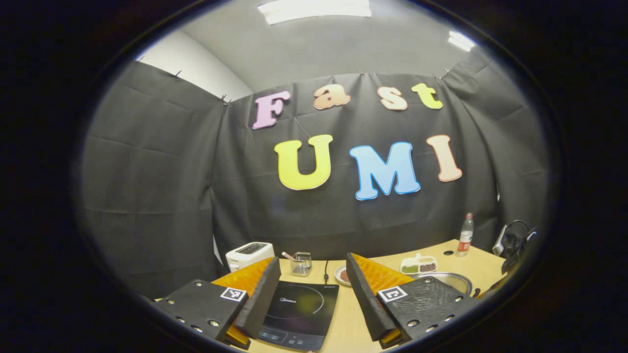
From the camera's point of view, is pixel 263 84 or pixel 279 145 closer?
pixel 279 145

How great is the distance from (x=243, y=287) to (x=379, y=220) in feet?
2.601

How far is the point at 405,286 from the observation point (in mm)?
66

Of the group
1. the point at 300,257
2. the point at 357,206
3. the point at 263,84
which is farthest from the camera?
the point at 263,84

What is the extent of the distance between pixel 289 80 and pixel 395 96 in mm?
1878

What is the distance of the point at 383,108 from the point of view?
32.75 inches

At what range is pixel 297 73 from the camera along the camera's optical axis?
6.041 feet

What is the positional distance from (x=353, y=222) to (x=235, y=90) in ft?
7.697

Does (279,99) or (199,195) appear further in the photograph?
(279,99)

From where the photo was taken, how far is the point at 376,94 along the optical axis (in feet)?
2.811

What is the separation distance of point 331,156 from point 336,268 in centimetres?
67.1

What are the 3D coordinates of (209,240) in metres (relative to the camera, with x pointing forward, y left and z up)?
(0.768, 0.664, -0.441)

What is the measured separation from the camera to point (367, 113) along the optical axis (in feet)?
2.790

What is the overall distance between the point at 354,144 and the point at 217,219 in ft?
3.373

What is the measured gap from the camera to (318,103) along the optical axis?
3.076 ft

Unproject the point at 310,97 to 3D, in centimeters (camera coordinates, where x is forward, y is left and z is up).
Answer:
(96.1, 2.2, 65.5)

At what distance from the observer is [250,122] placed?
3.311 ft

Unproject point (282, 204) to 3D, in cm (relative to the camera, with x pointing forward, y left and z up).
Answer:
(86.3, 17.8, -15.5)

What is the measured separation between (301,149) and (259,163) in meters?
0.283

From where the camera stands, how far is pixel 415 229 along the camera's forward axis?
682mm

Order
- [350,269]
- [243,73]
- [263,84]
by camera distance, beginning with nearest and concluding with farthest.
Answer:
1. [350,269]
2. [243,73]
3. [263,84]

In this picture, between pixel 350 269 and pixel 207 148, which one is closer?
pixel 350 269

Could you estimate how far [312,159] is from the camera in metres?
0.877
